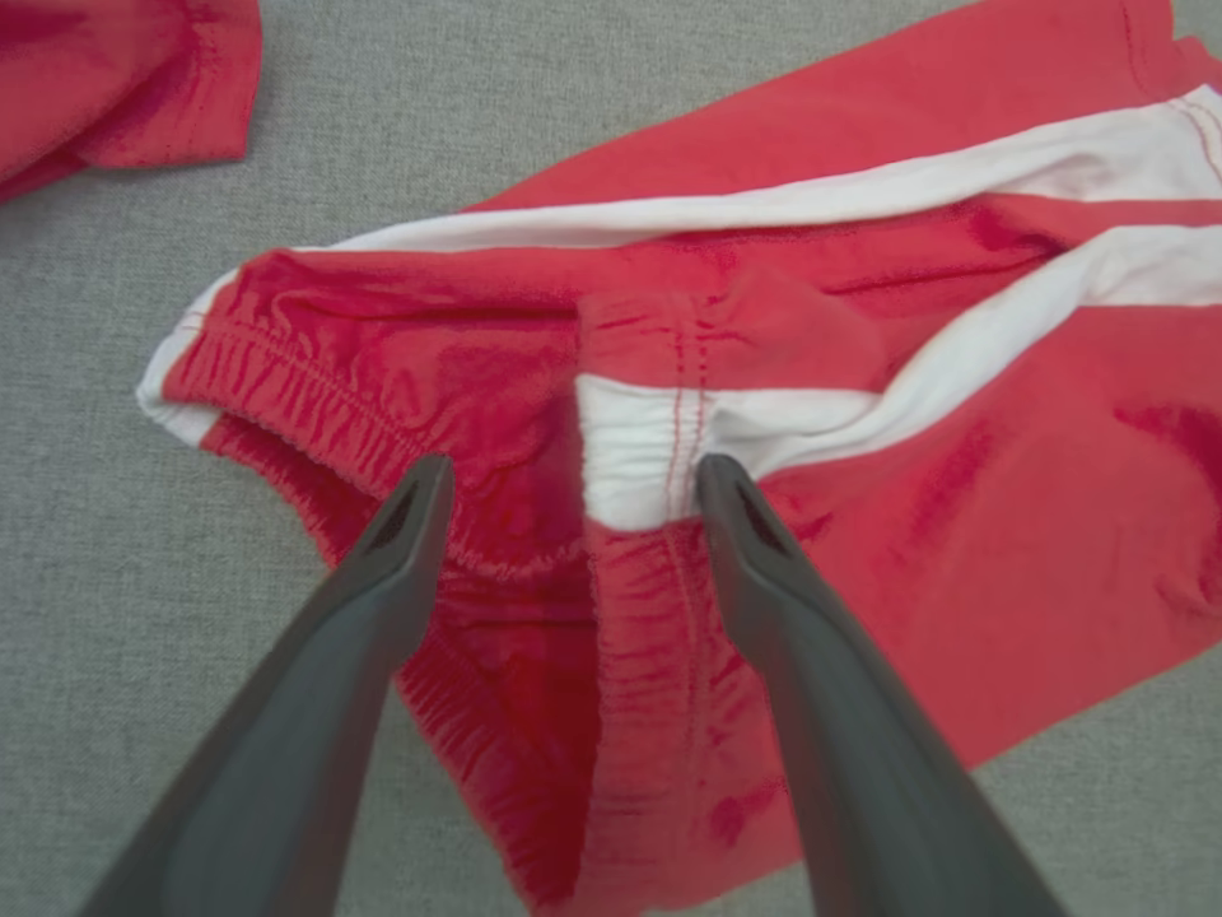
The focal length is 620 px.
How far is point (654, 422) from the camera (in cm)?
9.6
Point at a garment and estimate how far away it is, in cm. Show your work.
Location: (940, 282)
Opposite edges: (656, 127), (979, 762)
Apparent size = sqrt((979 - 656)^2 + (762 - 127)^2) = 712 px
Actual size ≈ 17.8 cm
Depth = focal length * actual size / apparent size = 620 * 17.8 / 712 = 15.5 cm
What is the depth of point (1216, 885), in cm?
16.3
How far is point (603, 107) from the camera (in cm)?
17.6
